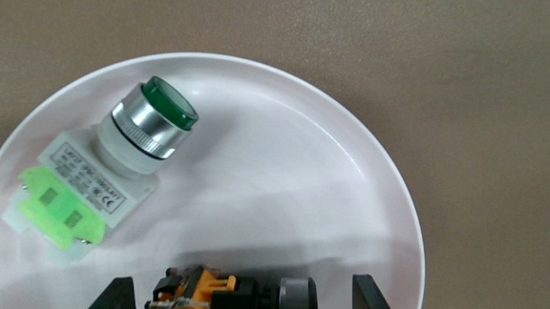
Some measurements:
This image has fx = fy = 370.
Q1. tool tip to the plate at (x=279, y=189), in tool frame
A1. The move is 16 millimetres right, 42 millimetres up and 1 millimetre forward.

